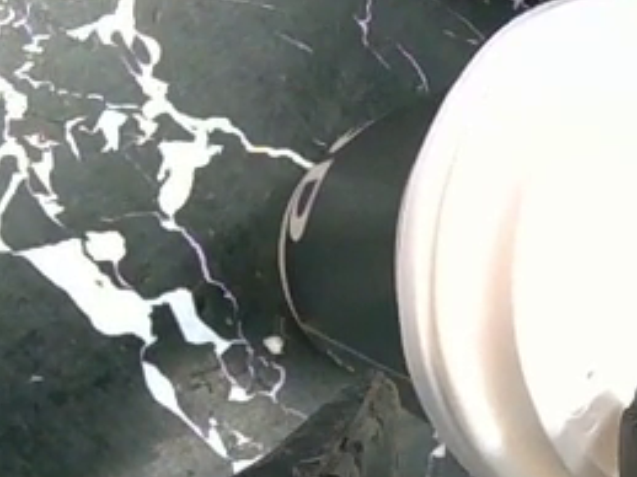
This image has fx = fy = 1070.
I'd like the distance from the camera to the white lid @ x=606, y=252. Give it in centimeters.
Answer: I'd say 15 centimeters.
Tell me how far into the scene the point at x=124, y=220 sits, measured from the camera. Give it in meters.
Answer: That's 0.24 meters.
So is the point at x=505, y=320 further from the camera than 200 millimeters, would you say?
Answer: no
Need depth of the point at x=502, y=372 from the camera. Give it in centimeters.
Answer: Somewhere near 14 centimeters.
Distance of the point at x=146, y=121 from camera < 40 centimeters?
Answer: yes
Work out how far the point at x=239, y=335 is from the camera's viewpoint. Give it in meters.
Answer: Its depth is about 0.25 meters.
